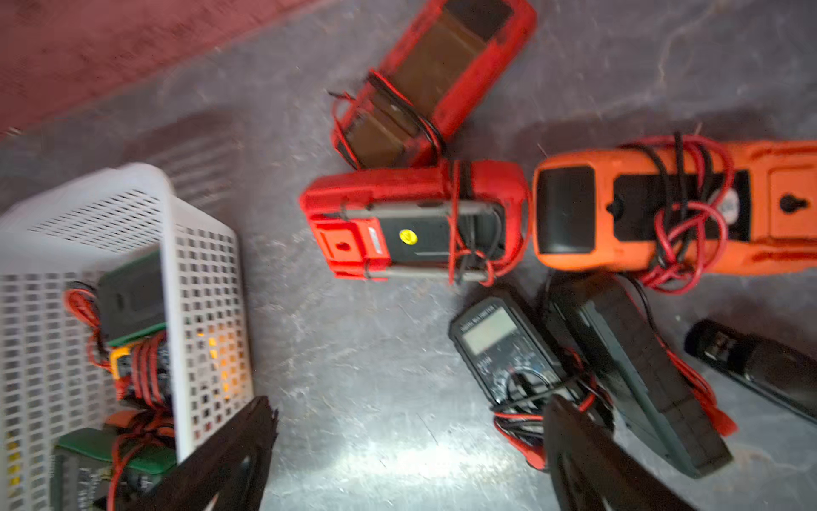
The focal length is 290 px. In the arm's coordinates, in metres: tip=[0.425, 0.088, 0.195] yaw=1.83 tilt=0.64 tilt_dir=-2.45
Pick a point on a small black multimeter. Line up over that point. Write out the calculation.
Small black multimeter: at (500, 346)
Spot straight below the gripper: (458, 336)
Error right in the image ≈ 0.032 m
Error up in the image ≈ -0.003 m
Image right, in the arm's axes = (cos(yaw), sin(yaw)) = (cos(1.83), sin(1.83)) = (-0.256, 0.967)
Image up, in the arm's axes = (-sin(yaw), cos(yaw)) = (-0.967, -0.256)
Move = error right * image right + error up * image up = 0.032 * (-0.256, 0.967) + (-0.003) * (-0.967, -0.256) = (-0.005, 0.032) m
New position = tip + move = (0.425, 0.088) + (-0.005, 0.032) = (0.420, 0.120) m
Distance to move = sqrt((-0.005)^2 + 0.032^2) = 0.032 m
Lined up to begin with (within 0.02 m)? 0.032 >= 0.02, so no
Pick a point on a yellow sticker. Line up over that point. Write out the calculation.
Yellow sticker: at (407, 235)
Spot straight below the gripper: (458, 336)
Error right in the image ≈ -0.033 m
Error up in the image ≈ 0.073 m
Image right, in the arm's axes = (cos(yaw), sin(yaw)) = (cos(1.83), sin(1.83)) = (-0.256, 0.967)
Image up, in the arm's axes = (-sin(yaw), cos(yaw)) = (-0.967, -0.256)
Move = error right * image right + error up * image up = -0.033 * (-0.256, 0.967) + 0.073 * (-0.967, -0.256) = (-0.062, -0.051) m
New position = tip + move = (0.425, 0.088) + (-0.062, -0.051) = (0.363, 0.037) m
Distance to move = sqrt((-0.062)^2 + (-0.051)^2) = 0.080 m
Lined up to begin with (within 0.02 m)? 0.080 >= 0.02, so no
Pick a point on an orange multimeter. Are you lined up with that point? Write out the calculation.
Orange multimeter: at (664, 208)
Spot straight below the gripper: (458, 336)
Error right in the image ≈ 0.131 m
Error up in the image ≈ 0.085 m
Image right, in the arm's axes = (cos(yaw), sin(yaw)) = (cos(1.83), sin(1.83)) = (-0.256, 0.967)
Image up, in the arm's axes = (-sin(yaw), cos(yaw)) = (-0.967, -0.256)
Move = error right * image right + error up * image up = 0.131 * (-0.256, 0.967) + 0.085 * (-0.967, -0.256) = (-0.116, 0.105) m
New position = tip + move = (0.425, 0.088) + (-0.116, 0.105) = (0.309, 0.193) m
Distance to move = sqrt((-0.116)^2 + 0.105^2) = 0.156 m
Lined up (within 0.02 m)? 0.156 >= 0.02, so no
